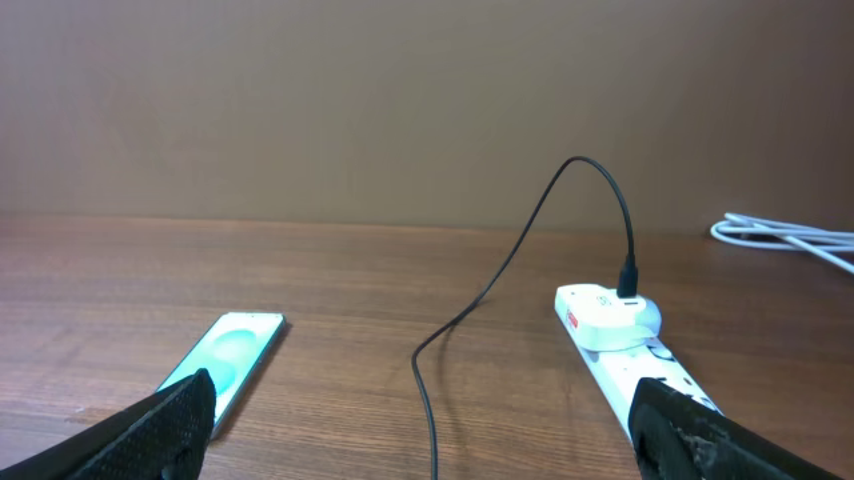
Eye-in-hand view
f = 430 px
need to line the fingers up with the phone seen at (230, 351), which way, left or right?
Left
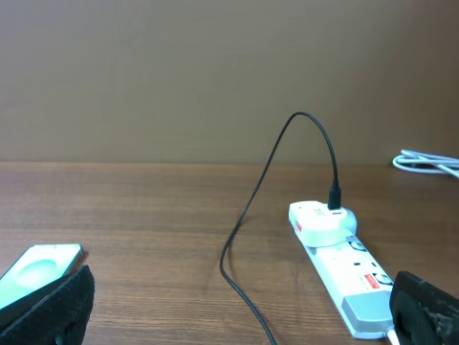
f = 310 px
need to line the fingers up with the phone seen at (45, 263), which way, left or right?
Left
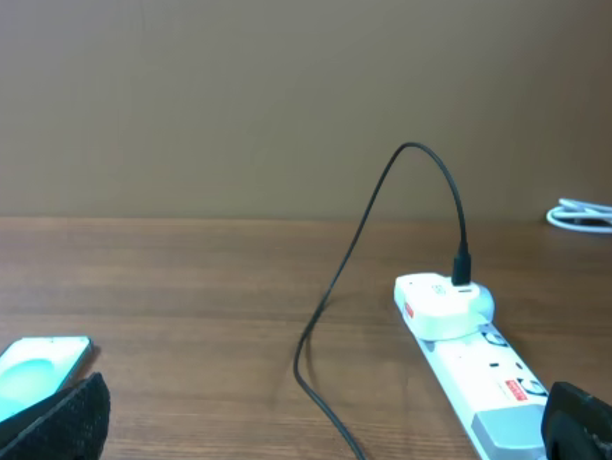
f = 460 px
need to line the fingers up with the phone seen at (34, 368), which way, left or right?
Left
